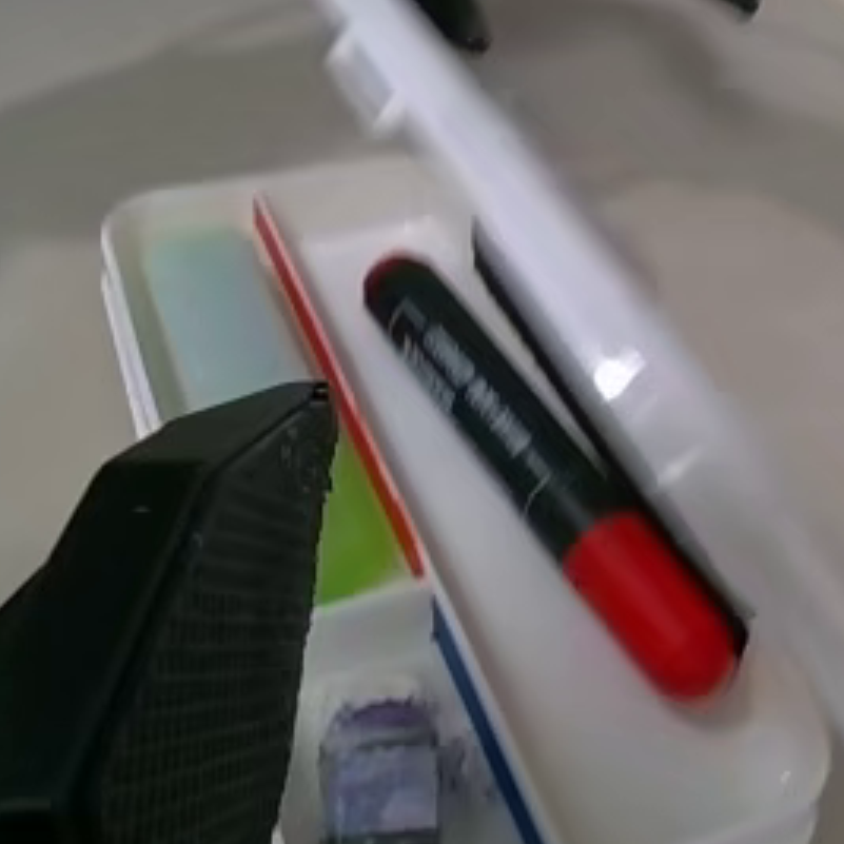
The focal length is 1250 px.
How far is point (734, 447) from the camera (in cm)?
21.5
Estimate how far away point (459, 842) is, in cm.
18.0
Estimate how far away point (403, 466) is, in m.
0.238
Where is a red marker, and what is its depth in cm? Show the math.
Position in the image: (624, 570)
Opposite edges: (515, 502), (582, 449)
Size in pixels = √((582 − 515)² + (502 − 449)²) = 85 px
Physical size ≈ 1.5 cm
Distance = focal length × physical size / size in pixels = 1250 × 1.5 / 85 = 22.1 cm
